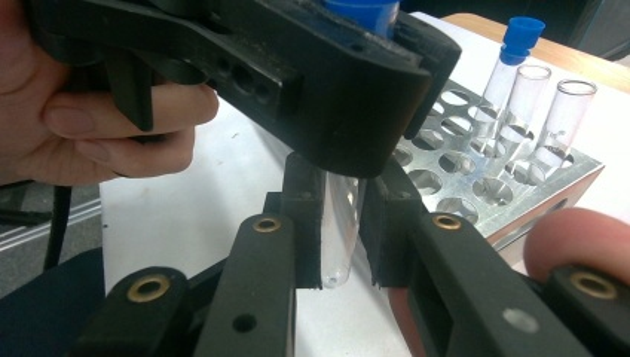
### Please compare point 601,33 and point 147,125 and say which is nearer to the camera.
Looks like point 147,125.

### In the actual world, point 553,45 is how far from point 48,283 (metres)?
~0.653 m

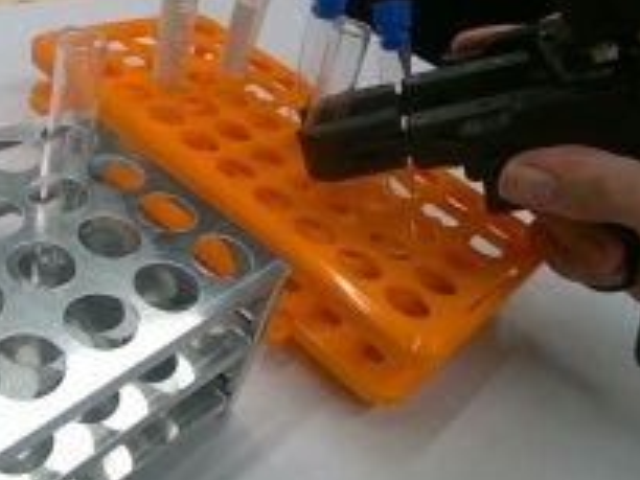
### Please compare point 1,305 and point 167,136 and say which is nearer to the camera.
Looks like point 1,305.

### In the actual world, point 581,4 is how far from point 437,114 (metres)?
~0.059 m

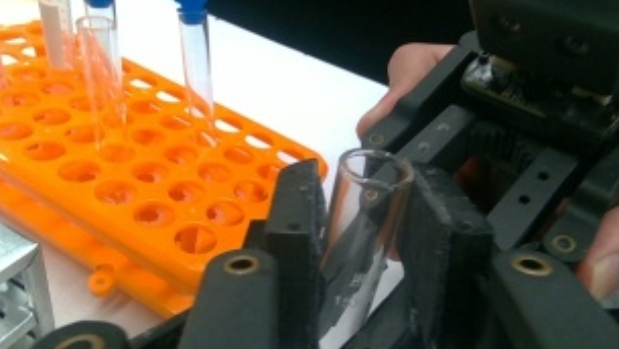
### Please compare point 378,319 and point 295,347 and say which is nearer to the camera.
Looks like point 295,347.

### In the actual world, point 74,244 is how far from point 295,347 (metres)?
~0.163 m

